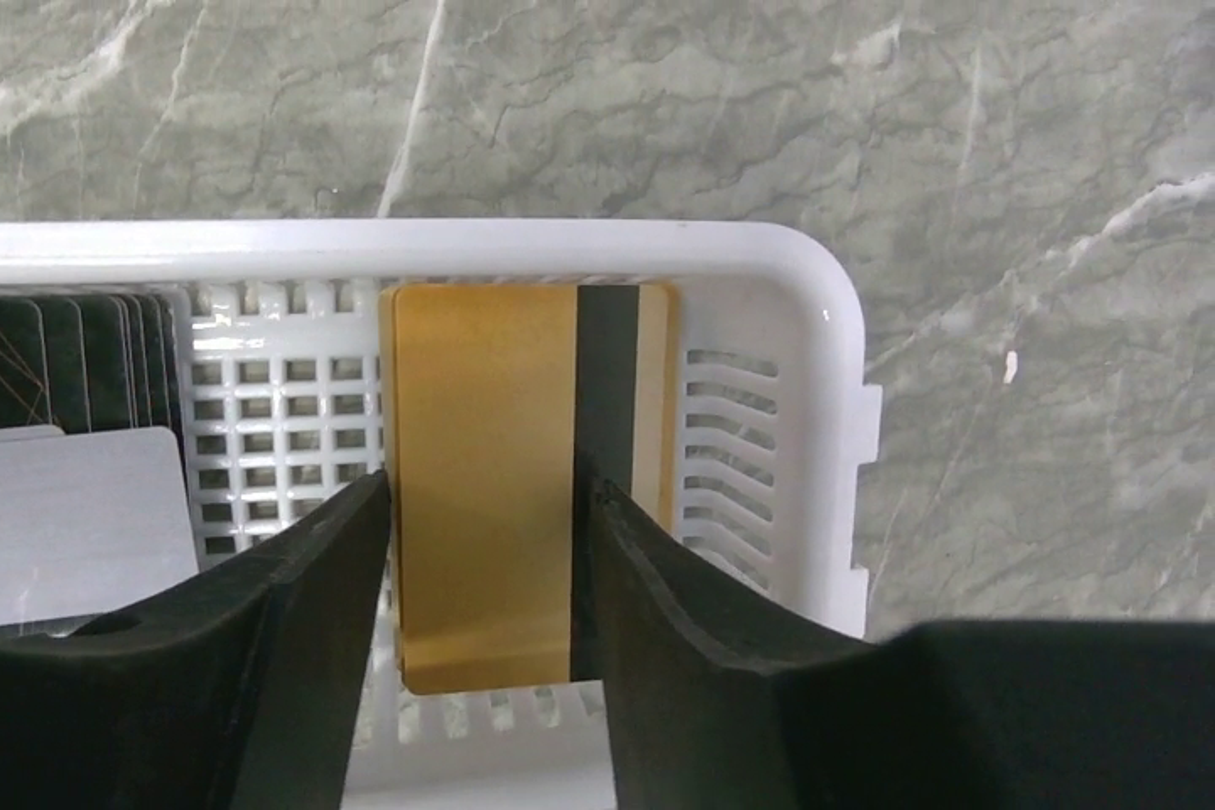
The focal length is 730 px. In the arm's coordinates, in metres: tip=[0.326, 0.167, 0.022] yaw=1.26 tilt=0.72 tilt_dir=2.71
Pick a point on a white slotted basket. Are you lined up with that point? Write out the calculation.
White slotted basket: pixel (491, 750)
Spot straight below the gripper: (484, 493)
Offset right in the image ~ 0.000 m
Offset up in the image ~ -0.049 m
Image right, in the arm's axes = (cos(yaw), sin(yaw)) = (cos(1.26), sin(1.26)) = (0.306, 0.952)
Image up, in the arm's axes = (-sin(yaw), cos(yaw)) = (-0.952, 0.306)
Move = offset right * image right + offset up * image up = 0.000 * (0.306, 0.952) + (-0.049) * (-0.952, 0.306) = (0.047, -0.015) m
New position = tip + move = (0.326, 0.167) + (0.047, -0.015) = (0.373, 0.152) m
Distance to move = sqrt(0.047**2 + (-0.015)**2) = 0.049 m
Lined up (within 0.02 m)? 0.049 >= 0.02, so no
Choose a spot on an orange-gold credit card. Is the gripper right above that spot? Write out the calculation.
Orange-gold credit card: pixel (527, 367)
Spot straight below the gripper: (484, 493)
Offset right in the image ~ 0.008 m
Offset up in the image ~ 0.027 m
Image right, in the arm's axes = (cos(yaw), sin(yaw)) = (cos(1.26), sin(1.26)) = (0.306, 0.952)
Image up, in the arm's axes = (-sin(yaw), cos(yaw)) = (-0.952, 0.306)
Move = offset right * image right + offset up * image up = 0.008 * (0.306, 0.952) + 0.027 * (-0.952, 0.306) = (-0.023, 0.016) m
New position = tip + move = (0.326, 0.167) + (-0.023, 0.016) = (0.303, 0.183) m
Distance to move = sqrt((-0.023)**2 + 0.016**2) = 0.028 m
Lined up (within 0.02 m)? 0.028 >= 0.02, so no
